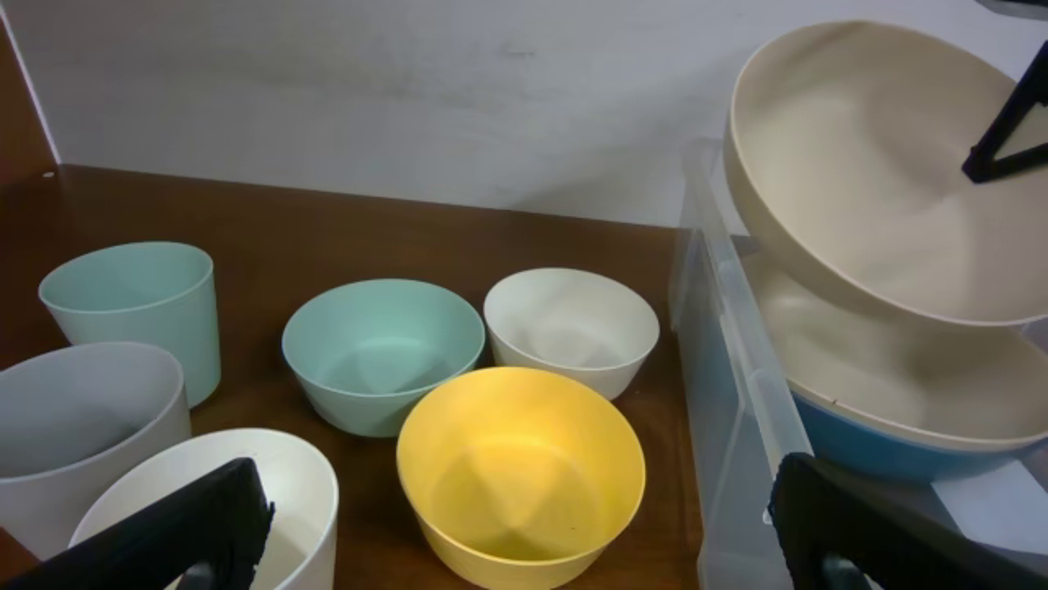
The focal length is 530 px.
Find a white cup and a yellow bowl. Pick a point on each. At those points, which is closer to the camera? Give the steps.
White cup: pixel (92, 399), depth: about 23.9 cm
Yellow bowl: pixel (518, 448), depth: about 30.7 cm
Compare the depths: 23.9 < 30.7
Closer to the camera: white cup
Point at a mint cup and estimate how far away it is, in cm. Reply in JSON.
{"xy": [128, 294], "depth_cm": 31.2}
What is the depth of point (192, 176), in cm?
61.6
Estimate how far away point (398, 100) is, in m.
0.562
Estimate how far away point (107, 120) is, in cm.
58.7
